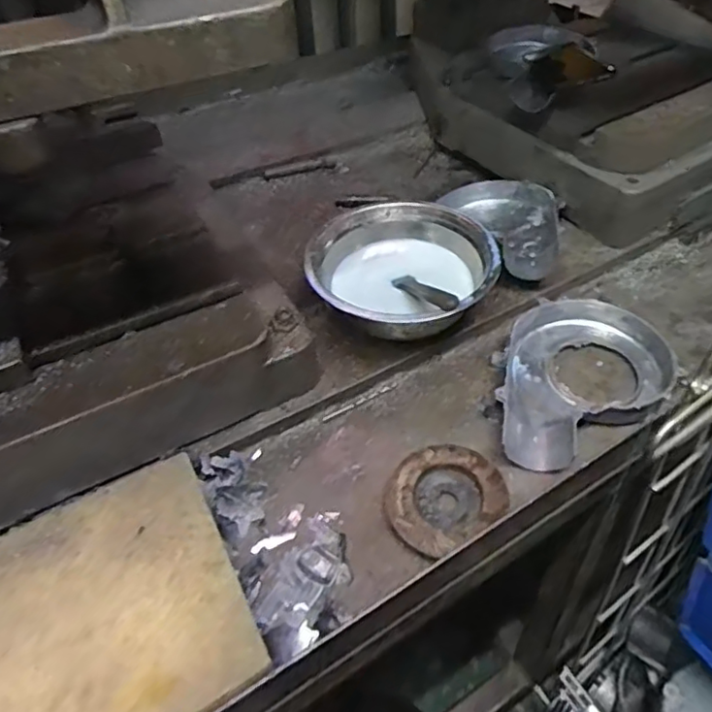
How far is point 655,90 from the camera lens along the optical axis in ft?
2.415

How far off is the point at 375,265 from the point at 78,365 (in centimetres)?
31.0

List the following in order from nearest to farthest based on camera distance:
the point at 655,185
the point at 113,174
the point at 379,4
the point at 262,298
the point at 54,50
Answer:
the point at 54,50 → the point at 262,298 → the point at 655,185 → the point at 113,174 → the point at 379,4

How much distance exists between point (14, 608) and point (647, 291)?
2.117 ft

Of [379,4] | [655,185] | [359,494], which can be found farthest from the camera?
[379,4]

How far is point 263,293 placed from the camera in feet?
1.881

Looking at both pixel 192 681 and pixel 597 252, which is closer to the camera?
pixel 192 681

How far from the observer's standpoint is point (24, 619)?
0.431 meters

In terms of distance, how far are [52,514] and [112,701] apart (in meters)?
0.147

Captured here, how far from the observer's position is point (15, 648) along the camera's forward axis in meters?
0.420

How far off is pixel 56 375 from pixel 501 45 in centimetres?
71.9

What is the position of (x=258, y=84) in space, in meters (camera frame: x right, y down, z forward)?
(-0.185, -0.522, 1.110)

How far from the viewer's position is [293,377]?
55.7 centimetres

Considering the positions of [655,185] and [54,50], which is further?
[655,185]

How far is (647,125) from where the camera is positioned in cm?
67.4

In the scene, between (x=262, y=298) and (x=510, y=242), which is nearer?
(x=262, y=298)

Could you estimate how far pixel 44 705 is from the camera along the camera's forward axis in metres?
0.394

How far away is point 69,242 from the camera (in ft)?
1.956

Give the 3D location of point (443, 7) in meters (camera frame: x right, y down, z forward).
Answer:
(0.143, -0.565, 0.897)

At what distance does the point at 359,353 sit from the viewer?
59.8 cm

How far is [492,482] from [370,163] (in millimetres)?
557

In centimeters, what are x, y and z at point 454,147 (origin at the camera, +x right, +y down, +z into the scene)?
(14.5, -30.4, 83.5)

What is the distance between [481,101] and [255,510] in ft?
1.982
